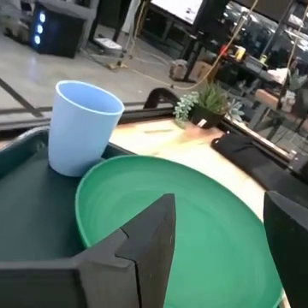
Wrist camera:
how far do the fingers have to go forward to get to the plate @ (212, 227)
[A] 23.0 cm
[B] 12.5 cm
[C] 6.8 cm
A
